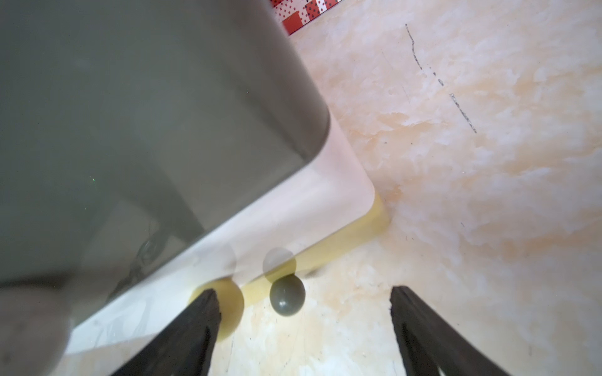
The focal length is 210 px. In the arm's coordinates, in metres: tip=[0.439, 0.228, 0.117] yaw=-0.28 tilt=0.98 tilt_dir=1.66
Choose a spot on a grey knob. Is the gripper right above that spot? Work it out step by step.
Grey knob: pixel (287, 300)
Spot straight below the gripper: (361, 296)
Gap right in the picture ≈ -0.044 m
Gap up in the picture ≈ -0.002 m
Picture right, in the arm's axes = (cos(yaw), sin(yaw)) = (cos(-0.28), sin(-0.28)) = (0.961, -0.276)
Picture up, in the arm's axes = (-sin(yaw), cos(yaw)) = (0.276, 0.961)
Move = gap right × picture right + gap up × picture up = -0.044 × (0.961, -0.276) + (-0.002) × (0.276, 0.961) = (-0.043, 0.010) m
New position = tip + move = (0.439, 0.228) + (-0.043, 0.010) = (0.396, 0.238) m
Length of the move = √((-0.043)² + 0.010²) = 0.044 m
Lined up (within 0.02 m)? 0.044 ≥ 0.02, so no
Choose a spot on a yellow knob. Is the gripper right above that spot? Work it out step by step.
Yellow knob: pixel (230, 305)
Spot straight below the gripper: (361, 296)
Gap right in the picture ≈ -0.039 m
Gap up in the picture ≈ -0.002 m
Picture right, in the arm's axes = (cos(yaw), sin(yaw)) = (cos(-0.28), sin(-0.28)) = (0.961, -0.276)
Picture up, in the arm's axes = (-sin(yaw), cos(yaw)) = (0.276, 0.961)
Move = gap right × picture right + gap up × picture up = -0.039 × (0.961, -0.276) + (-0.002) × (0.276, 0.961) = (-0.038, 0.009) m
New position = tip + move = (0.439, 0.228) + (-0.038, 0.009) = (0.401, 0.237) m
Length of the move = √((-0.038)² + 0.009²) = 0.039 m
Lined up (within 0.02 m)? 0.039 ≥ 0.02, so no
